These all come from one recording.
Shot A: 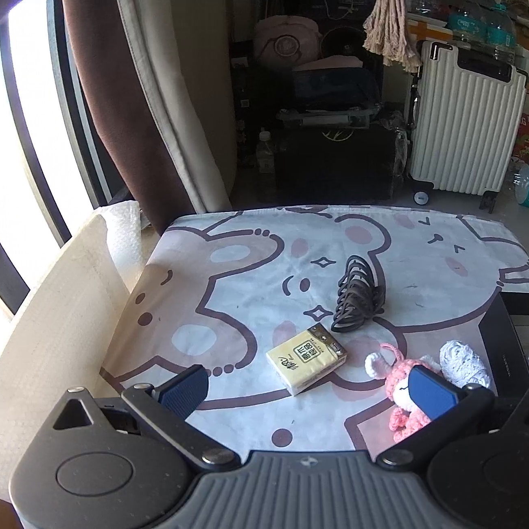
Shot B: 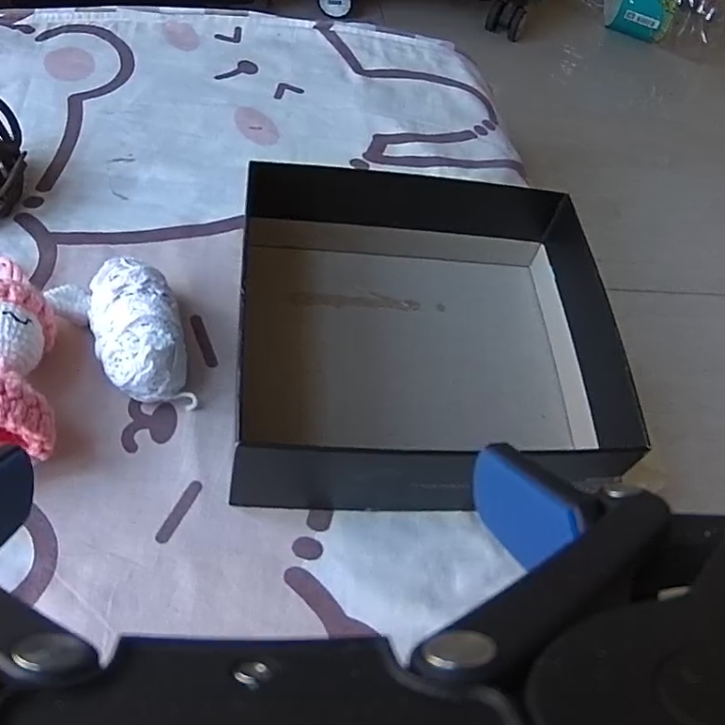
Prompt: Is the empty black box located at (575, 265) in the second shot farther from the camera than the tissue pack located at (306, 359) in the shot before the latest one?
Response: Yes.

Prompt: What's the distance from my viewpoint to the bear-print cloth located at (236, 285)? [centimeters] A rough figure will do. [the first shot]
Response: 44 cm.

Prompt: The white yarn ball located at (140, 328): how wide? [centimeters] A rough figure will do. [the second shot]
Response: 5 cm.

